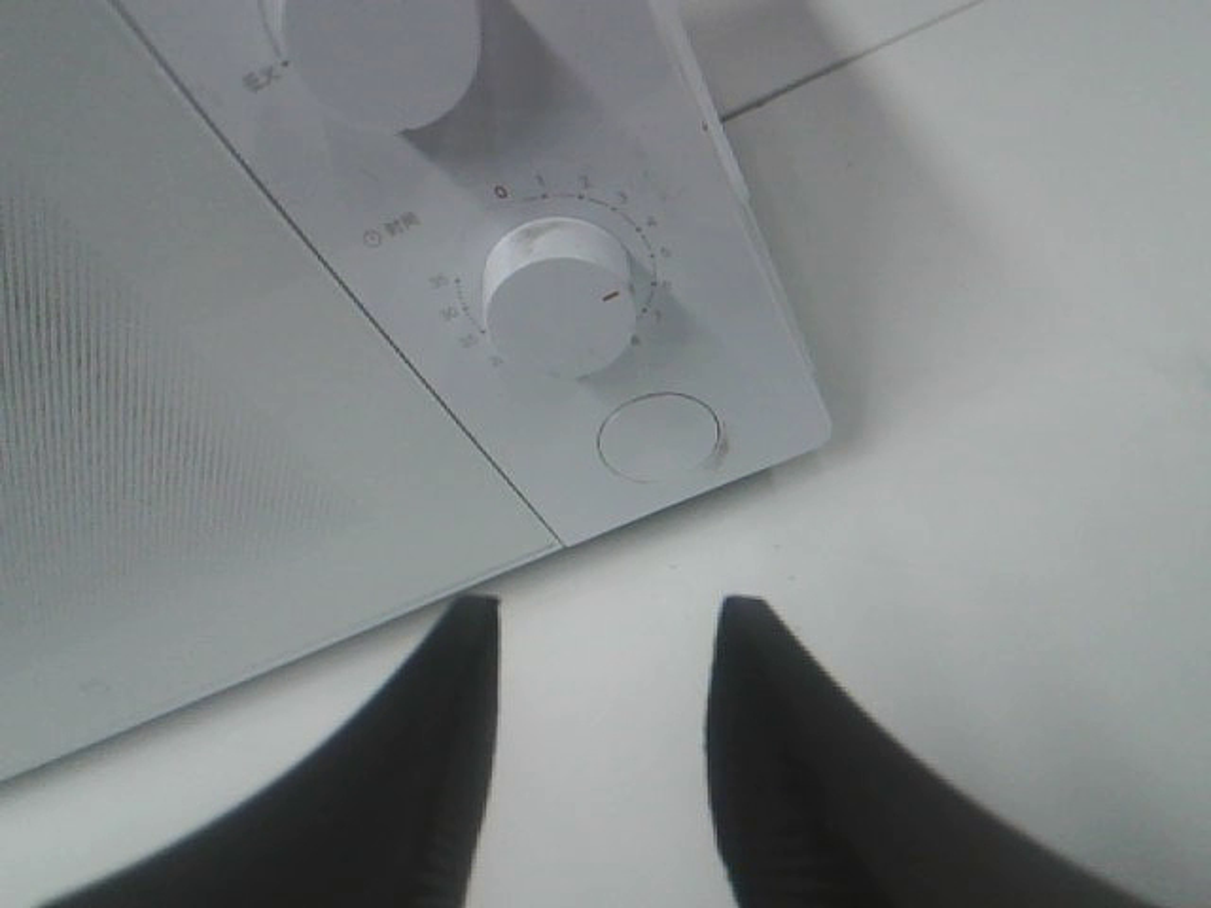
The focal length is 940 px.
### At what distance from the camera does the round button at (x=663, y=436) appear? No need to be exact.
Roughly 10in.

### teleop here, will the round button at (x=663, y=436) fit between the pads at 0.6in open? Reply YES or NO.
NO

